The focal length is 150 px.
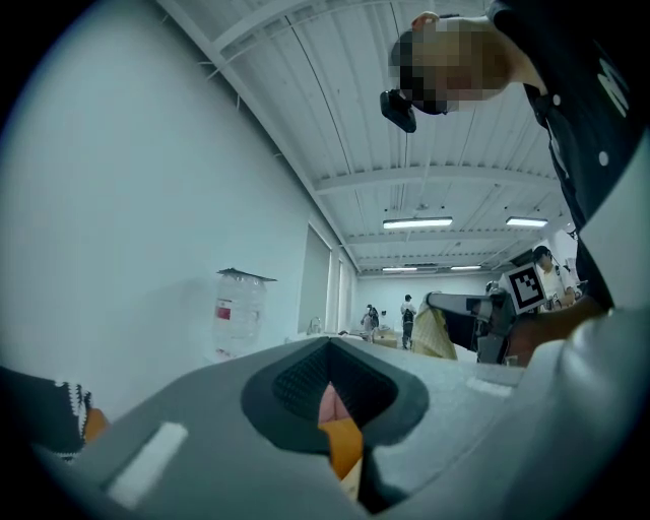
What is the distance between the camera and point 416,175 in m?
1.519

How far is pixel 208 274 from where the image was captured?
2.654 feet

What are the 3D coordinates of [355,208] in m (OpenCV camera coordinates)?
(0.536, -0.923, 2.567)

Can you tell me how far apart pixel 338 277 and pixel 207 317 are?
308.5 cm

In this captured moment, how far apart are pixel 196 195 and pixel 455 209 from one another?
11.210 ft

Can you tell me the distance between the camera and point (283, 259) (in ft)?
5.145

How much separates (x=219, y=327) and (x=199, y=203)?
73.6 centimetres

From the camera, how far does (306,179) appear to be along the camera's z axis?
1.758 meters

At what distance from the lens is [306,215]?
2103mm

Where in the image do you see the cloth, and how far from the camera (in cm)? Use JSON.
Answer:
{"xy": [439, 336], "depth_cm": 18.0}

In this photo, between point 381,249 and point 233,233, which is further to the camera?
point 381,249

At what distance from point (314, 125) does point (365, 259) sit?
3.641 m

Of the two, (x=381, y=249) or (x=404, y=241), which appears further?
(x=381, y=249)

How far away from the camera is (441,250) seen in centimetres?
359.0

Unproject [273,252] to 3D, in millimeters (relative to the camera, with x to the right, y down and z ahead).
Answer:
(-492, -87, 1419)

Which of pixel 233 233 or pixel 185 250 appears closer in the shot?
pixel 185 250

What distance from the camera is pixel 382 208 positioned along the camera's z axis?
97.62 inches

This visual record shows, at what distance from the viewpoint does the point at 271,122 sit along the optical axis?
3.491 ft
